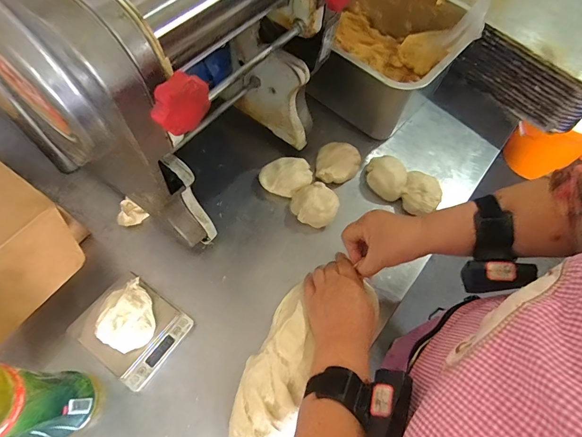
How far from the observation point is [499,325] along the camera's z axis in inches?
9.79

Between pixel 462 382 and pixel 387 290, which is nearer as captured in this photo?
pixel 462 382

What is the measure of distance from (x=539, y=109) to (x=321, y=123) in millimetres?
414

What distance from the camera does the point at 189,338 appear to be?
18.82 inches

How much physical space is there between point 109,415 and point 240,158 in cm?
40.9

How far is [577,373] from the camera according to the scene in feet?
0.617

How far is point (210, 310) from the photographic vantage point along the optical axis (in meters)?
0.497

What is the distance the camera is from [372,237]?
1.379 feet

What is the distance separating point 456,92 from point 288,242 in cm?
50.6

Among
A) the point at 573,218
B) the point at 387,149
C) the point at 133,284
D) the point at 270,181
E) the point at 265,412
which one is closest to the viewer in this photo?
the point at 573,218

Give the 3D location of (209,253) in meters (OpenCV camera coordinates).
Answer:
(-0.120, 0.052, 0.535)

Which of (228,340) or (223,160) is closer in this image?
(228,340)

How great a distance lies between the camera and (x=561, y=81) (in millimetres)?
575

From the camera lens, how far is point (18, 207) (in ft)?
1.547

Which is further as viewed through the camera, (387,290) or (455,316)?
(387,290)

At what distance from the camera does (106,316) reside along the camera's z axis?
43.8 centimetres

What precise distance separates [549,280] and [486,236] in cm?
10.8

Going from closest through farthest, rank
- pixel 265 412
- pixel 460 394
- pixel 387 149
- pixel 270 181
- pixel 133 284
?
pixel 460 394 < pixel 265 412 < pixel 133 284 < pixel 270 181 < pixel 387 149

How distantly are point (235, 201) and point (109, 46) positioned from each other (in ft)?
1.142

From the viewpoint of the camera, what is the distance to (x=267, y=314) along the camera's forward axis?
1.634ft

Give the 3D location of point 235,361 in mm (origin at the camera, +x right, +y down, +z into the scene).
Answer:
(-71, 187, 466)

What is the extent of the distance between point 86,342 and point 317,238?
0.339 m

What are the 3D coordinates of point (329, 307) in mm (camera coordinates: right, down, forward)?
(47, 106, 417)
